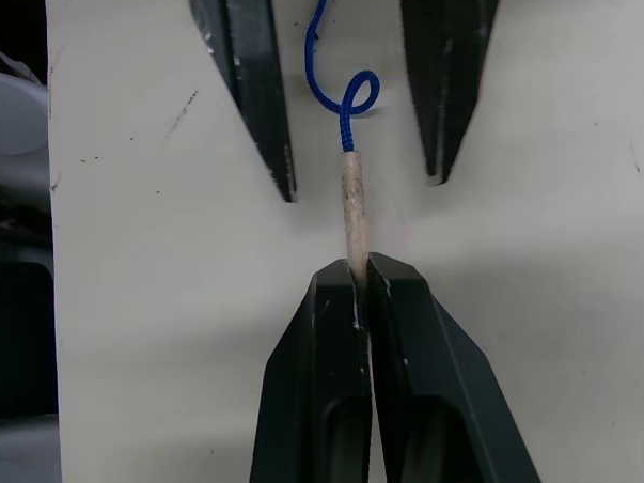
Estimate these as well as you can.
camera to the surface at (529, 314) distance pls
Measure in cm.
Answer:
Somewhere near 10.6 centimeters.
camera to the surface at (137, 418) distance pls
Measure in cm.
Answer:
Somewhere near 10.7 centimeters.
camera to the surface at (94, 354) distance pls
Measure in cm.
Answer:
Somewhere near 11.1 centimeters.
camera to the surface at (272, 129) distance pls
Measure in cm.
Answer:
Somewhere near 8.6 centimeters.
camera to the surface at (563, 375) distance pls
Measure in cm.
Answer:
Somewhere near 10.2 centimeters.
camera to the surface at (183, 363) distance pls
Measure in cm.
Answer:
Somewhere near 10.9 centimeters.
